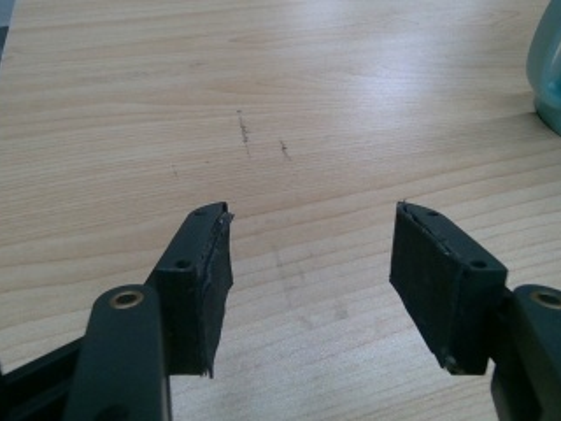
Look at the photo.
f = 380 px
At what distance from the camera does the point at (312,204) appear?
0.202 meters

At what distance from the camera does the point at (379,102) appear?
0.253 meters

At what distance from the camera does the point at (379,137) appear?
0.234 meters

At what distance from the camera does the point at (160,69) appear?
0.262 meters

